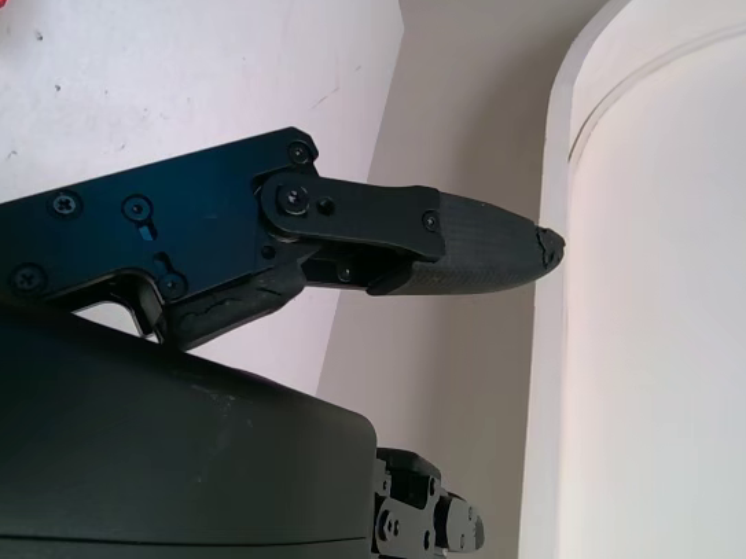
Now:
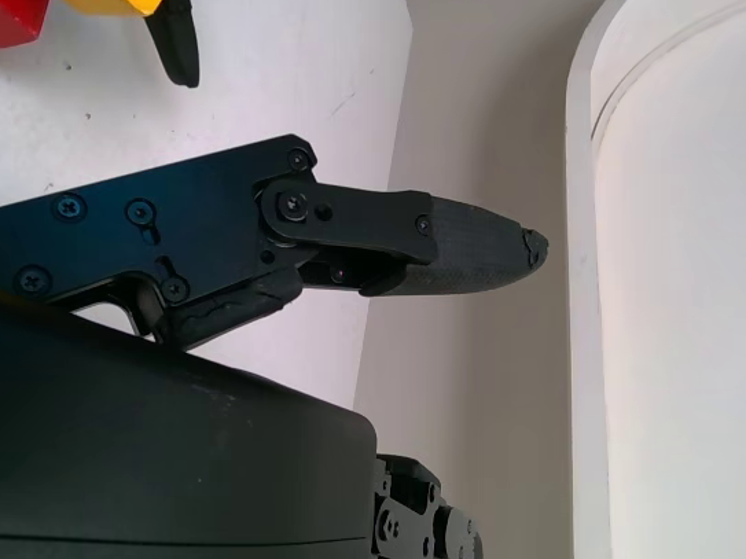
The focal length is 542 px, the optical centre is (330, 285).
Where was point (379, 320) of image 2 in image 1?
[349, 315]
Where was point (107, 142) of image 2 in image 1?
[76, 115]
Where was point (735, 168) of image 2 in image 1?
[704, 191]
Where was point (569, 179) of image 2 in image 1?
[543, 189]
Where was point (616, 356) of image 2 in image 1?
[575, 365]
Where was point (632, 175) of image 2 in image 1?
[606, 190]
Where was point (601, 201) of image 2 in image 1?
[574, 213]
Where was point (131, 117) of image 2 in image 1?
[102, 92]
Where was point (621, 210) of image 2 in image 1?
[593, 224]
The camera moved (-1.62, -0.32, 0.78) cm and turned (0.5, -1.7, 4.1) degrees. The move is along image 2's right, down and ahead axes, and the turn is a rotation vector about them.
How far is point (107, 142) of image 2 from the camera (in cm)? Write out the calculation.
In image 1: (76, 115)
Lens distortion: small
With the camera's turn undone = (76, 115) rotated by (-0.5, 1.7, -4.1) degrees = (85, 140)
Shift in x = 85 - 107 = -22 px
Pixels from centre = 85 - 330 = -245 px
Depth = (focal length · move right - pixels from centre · move ahead) / shift = (542 · (-1.62) - (-245) · 0.78) / (-22) = (-878.04 - (-191.1)) / (-22) = -686.94 / (-22) = 31.2 cm
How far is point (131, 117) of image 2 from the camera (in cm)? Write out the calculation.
In image 1: (102, 92)
Lens distortion: small
With the camera's turn undone = (102, 92) rotated by (-0.5, 1.7, -4.1) degrees = (109, 116)
Shift in x = 109 - 131 = -22 px
Pixels from centre = 109 - 330 = -221 px
Depth = (focal length · move right - pixels from centre · move ahead) / shift = (542 · (-1.62) - (-221) · 0.78) / (-22) = (-878.04 - (-172.38)) / (-22) = -705.66 / (-22) = 32.1 cm
